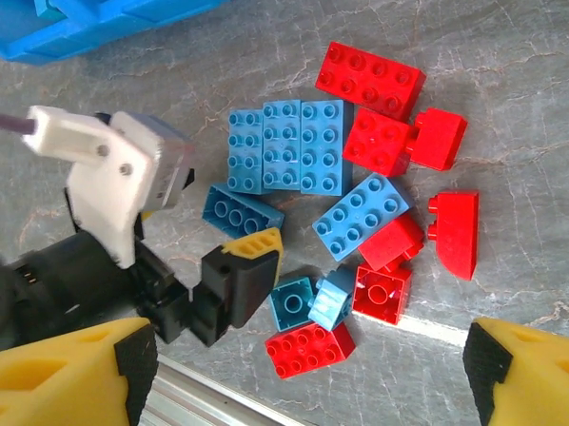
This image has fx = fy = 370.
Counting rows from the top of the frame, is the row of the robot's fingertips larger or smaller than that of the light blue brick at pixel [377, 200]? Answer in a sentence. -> The row number is larger for the robot's fingertips.
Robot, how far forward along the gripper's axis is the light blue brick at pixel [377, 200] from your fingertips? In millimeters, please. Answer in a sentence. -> The approach depth from the fingertips to the light blue brick at pixel [377, 200] is about 144 millimeters.
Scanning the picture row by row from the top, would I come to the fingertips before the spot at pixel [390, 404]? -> Yes.
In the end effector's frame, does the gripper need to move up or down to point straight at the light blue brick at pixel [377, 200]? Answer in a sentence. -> For pointing at the light blue brick at pixel [377, 200], the required vertical shift in the end effector's frame is down.
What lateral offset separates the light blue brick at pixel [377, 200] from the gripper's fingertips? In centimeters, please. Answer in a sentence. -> For the fingers to line up with the light blue brick at pixel [377, 200], the hand should shift 4.4 centimeters right.
